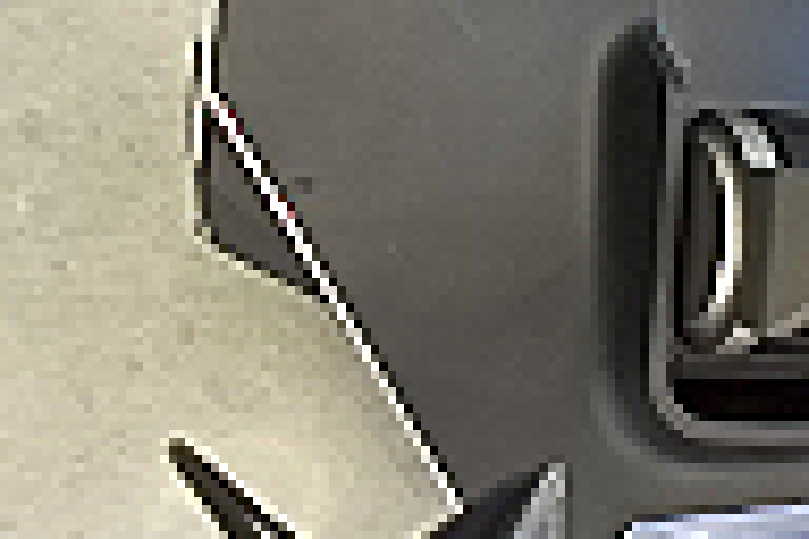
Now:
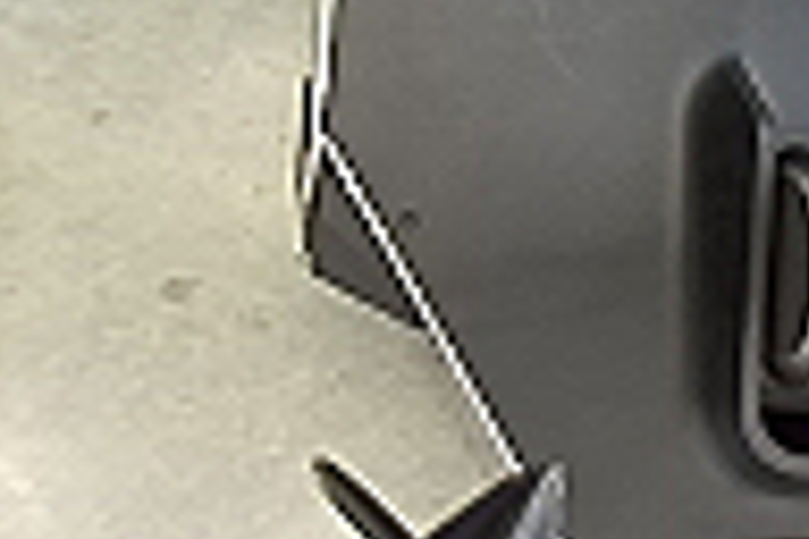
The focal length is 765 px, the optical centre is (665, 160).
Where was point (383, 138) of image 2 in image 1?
[277, 101]
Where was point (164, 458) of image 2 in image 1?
[64, 444]
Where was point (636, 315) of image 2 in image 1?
[545, 283]
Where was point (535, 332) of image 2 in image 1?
[438, 300]
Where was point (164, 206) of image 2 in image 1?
[62, 180]
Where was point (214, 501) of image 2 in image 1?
[120, 487]
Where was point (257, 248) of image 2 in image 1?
[164, 224]
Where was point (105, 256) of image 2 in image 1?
out of view
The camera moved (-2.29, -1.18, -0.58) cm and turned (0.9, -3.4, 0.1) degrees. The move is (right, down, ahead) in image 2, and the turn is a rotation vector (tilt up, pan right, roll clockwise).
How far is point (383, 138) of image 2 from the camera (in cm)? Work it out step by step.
Same point in image 1: (277, 101)
Lens distortion: small
Corrected for the turn = (277, 101) rotated by (-0.9, 3.4, -0.1) degrees = (333, 115)
Disparity in x = 333 - 383 = -50 px
Pixels from centre = 333 - 665 = -332 px
Depth = (focal length * move right - pixels from centre * move ahead) / disparity = (765 * (-2.29) - (-332) * (-0.58)) / (-50) = (-1751.85 - 192.56) / (-50) = -1944.41 / (-50) = 38.9 cm
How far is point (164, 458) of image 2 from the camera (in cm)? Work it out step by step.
Same point in image 1: (64, 444)
Lens distortion: small
Corrected for the turn = (64, 444) rotated by (-0.9, 3.4, -0.1) degrees = (132, 446)
Disparity in x = 132 - 164 = -32 px
Pixels from centre = 132 - 665 = -533 px
Depth = (focal length * move right - pixels from centre * move ahead) / disparity = (765 * (-2.29) - (-533) * (-0.58)) / (-32) = (-1751.85 - 309.14) / (-32) = -2060.99 / (-32) = 64.4 cm
